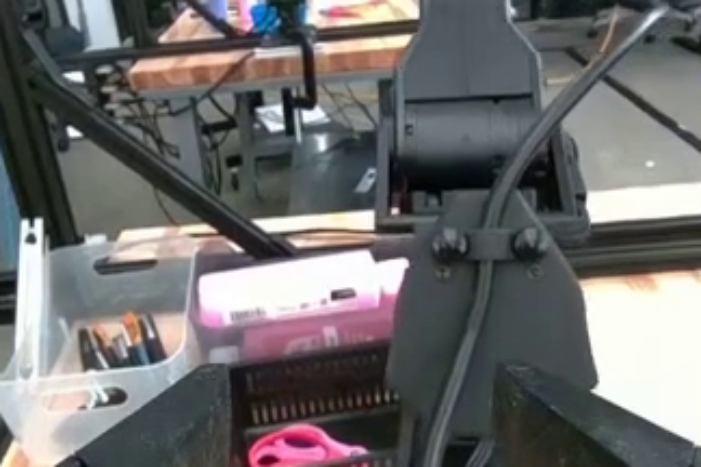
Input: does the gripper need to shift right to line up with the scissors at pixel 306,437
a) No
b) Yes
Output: a
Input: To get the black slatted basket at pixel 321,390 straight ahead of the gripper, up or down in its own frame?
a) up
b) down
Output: b
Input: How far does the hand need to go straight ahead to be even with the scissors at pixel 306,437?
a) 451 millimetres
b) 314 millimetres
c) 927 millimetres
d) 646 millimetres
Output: b
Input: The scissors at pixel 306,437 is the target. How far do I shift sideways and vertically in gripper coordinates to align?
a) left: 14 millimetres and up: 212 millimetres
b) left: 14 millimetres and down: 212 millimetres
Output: b
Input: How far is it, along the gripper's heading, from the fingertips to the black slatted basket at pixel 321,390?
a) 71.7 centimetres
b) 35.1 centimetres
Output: b
